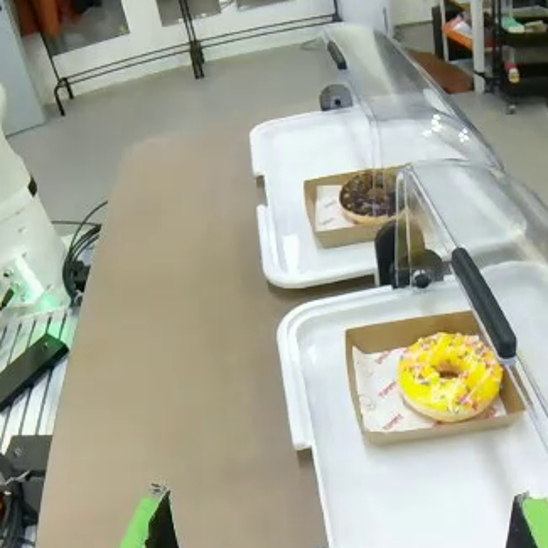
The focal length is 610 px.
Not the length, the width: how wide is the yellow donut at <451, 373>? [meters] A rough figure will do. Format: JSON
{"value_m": 0.09}

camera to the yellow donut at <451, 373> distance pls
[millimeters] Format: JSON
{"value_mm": 539}

